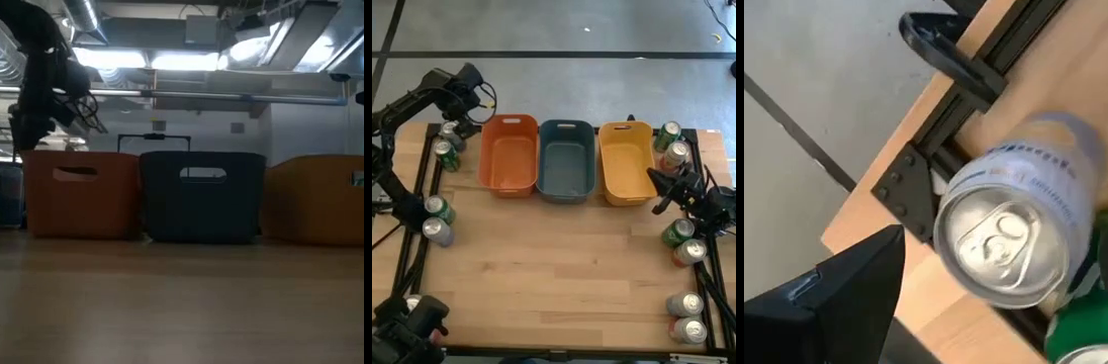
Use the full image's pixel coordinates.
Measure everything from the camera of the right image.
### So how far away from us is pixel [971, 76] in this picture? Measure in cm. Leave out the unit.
21.2

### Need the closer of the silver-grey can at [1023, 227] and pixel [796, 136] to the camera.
silver-grey can at [1023, 227]

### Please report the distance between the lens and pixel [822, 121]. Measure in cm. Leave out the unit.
146.9

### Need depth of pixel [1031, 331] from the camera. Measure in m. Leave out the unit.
0.273

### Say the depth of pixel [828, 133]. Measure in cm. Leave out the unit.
147.8

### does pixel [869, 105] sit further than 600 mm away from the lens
Yep

